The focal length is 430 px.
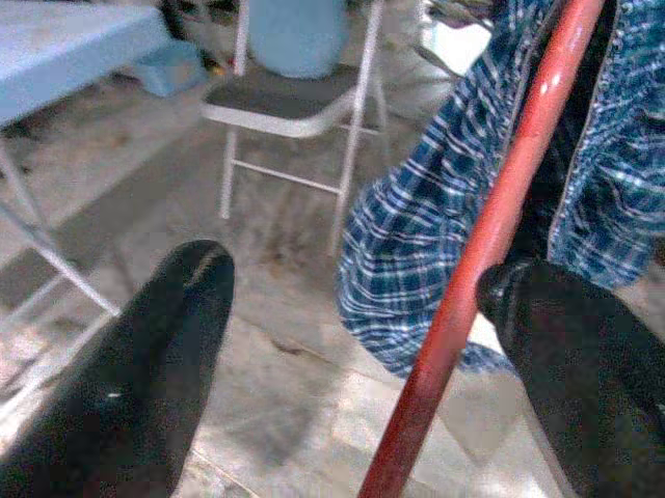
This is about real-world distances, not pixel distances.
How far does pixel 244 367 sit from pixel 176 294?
0.964 metres

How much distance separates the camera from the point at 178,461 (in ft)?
0.237

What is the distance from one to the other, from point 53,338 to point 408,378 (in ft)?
4.141

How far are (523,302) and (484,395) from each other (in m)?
0.919

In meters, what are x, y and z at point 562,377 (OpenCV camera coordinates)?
(0.039, 0.022, 0.072)

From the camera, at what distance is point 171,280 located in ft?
0.252

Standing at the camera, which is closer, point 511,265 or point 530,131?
point 511,265

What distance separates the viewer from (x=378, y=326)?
0.235 m

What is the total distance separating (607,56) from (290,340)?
0.954 meters

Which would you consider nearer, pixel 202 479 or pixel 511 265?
pixel 511 265

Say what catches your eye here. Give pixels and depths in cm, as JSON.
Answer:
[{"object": "red bar", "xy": [488, 238], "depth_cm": 11.0}]

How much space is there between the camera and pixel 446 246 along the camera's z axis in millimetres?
215

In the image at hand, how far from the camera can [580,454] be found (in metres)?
0.067

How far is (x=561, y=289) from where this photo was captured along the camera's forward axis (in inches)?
3.20

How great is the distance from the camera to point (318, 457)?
84.0 cm

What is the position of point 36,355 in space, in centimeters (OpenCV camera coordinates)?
(-76.0, 27.4, 106.1)

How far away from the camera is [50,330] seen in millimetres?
1112

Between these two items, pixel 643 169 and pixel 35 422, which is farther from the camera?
pixel 643 169
